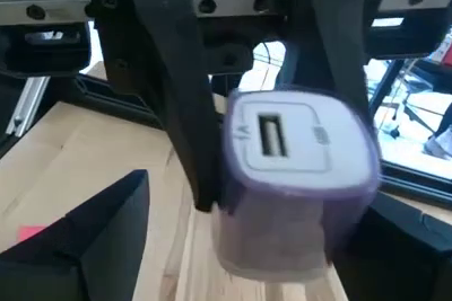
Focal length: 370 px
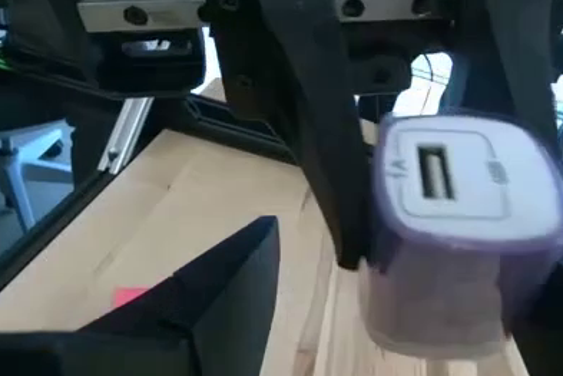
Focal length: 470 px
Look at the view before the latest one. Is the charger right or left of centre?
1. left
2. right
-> 2
